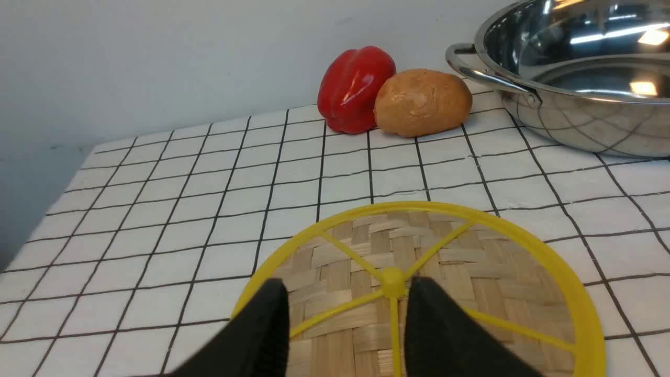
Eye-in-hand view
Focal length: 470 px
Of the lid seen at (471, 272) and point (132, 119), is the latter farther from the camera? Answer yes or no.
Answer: Yes.
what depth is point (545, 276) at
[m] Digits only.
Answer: 0.294
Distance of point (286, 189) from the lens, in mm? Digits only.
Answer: 448
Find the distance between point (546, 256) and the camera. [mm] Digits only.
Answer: 308
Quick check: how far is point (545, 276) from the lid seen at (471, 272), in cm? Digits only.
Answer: 4.4
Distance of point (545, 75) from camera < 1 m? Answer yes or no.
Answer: Yes.
